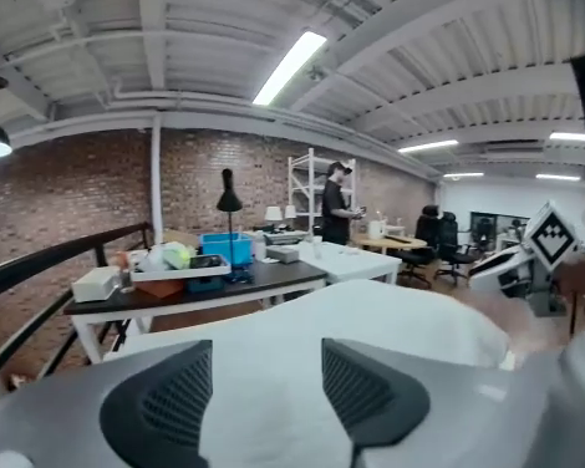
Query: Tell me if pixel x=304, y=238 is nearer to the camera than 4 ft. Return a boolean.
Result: False
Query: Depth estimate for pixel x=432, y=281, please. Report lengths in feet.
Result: 9.1 ft.
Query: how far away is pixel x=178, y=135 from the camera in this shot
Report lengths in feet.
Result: 7.6 ft.
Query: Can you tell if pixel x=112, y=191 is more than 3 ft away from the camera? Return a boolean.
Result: True
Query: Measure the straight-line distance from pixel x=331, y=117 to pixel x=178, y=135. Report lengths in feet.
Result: 9.2 ft.
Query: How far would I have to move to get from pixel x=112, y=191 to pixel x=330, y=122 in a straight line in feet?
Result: 11.6 ft.
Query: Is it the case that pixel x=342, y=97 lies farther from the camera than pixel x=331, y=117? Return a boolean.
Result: False
